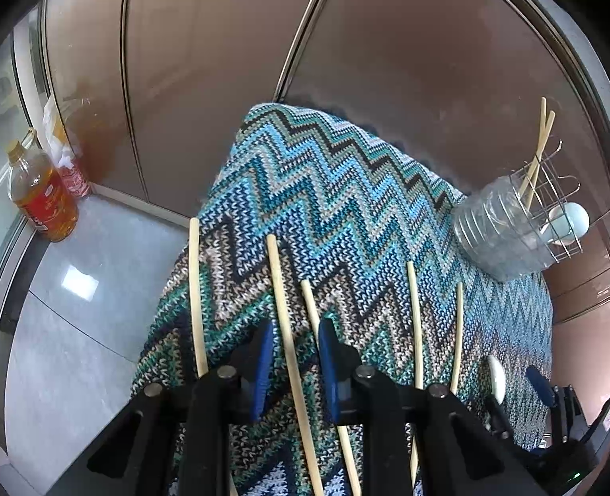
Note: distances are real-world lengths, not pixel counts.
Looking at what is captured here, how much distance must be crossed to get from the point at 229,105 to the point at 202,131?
72 millimetres

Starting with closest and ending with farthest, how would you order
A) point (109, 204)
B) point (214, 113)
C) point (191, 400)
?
point (191, 400), point (214, 113), point (109, 204)

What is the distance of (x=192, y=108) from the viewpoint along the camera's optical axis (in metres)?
0.285

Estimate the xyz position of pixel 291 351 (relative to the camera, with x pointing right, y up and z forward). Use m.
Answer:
(-0.008, -0.058, 0.128)

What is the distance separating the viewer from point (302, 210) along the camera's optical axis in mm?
173

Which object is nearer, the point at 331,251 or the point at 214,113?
the point at 331,251

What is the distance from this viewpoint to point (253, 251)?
144 millimetres

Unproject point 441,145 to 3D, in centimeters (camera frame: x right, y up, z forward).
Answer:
(17.5, 13.3, 25.8)

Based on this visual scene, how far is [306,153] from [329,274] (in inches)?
4.29

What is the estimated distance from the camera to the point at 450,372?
162mm

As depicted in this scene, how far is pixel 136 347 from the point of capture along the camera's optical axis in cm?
45.1

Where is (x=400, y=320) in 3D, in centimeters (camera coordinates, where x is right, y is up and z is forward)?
(7.1, -5.2, 16.6)

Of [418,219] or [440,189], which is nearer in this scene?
[418,219]

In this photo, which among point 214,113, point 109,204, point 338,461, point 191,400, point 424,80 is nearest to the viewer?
point 191,400

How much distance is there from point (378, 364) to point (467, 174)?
29.0 cm

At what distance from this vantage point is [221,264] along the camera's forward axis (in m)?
0.133

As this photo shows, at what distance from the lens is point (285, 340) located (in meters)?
0.131

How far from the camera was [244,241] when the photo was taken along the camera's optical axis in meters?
0.144

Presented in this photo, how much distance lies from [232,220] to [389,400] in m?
0.127

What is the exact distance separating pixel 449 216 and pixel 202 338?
0.915ft

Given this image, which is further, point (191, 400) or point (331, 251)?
point (331, 251)

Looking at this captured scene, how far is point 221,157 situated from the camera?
36.4cm

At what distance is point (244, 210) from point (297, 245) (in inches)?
1.59
